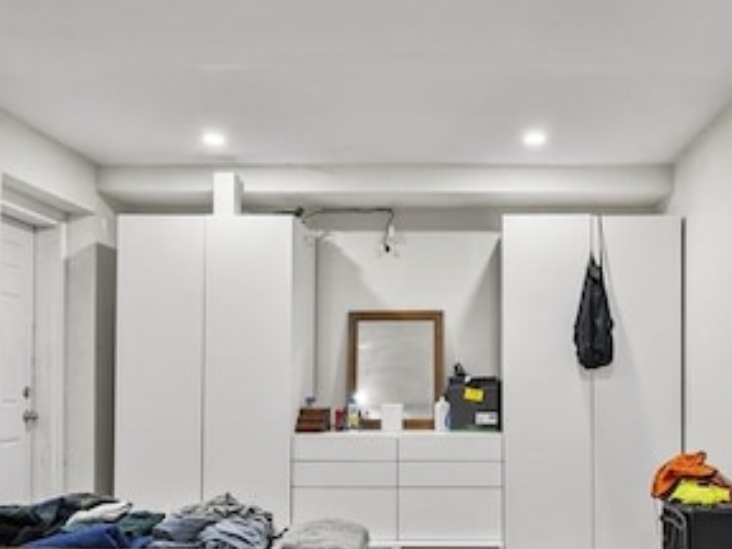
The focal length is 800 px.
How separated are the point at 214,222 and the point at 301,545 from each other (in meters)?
2.65

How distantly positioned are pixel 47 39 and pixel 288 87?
102 cm

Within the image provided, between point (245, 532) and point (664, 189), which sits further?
point (664, 189)

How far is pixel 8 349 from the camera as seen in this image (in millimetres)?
4378

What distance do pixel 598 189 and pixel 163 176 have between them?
268 centimetres

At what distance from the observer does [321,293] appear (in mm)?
5401

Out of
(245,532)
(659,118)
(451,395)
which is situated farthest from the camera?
(451,395)

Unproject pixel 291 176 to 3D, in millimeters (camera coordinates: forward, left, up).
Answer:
(4930, 459, 576)

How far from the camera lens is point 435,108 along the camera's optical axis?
3.91 m

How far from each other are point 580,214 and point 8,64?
3.30 metres

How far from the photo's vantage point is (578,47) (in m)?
3.24

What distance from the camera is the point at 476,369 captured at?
17.3ft

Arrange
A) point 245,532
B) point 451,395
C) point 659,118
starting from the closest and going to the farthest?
point 245,532, point 659,118, point 451,395

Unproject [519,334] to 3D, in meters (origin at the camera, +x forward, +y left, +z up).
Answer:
(4.72, -0.90, -0.37)

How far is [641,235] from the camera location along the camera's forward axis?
4.74 meters

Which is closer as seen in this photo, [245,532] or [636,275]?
[245,532]

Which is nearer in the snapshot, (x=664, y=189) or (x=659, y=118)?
(x=659, y=118)

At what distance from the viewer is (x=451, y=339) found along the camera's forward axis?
5312 mm

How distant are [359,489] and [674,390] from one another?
1.91 meters

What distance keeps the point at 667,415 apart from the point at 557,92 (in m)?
2.04

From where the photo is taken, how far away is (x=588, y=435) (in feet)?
15.1

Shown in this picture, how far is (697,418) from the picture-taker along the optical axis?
4.35 metres

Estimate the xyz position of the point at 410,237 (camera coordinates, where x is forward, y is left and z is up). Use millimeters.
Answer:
(5422, -294, 229)
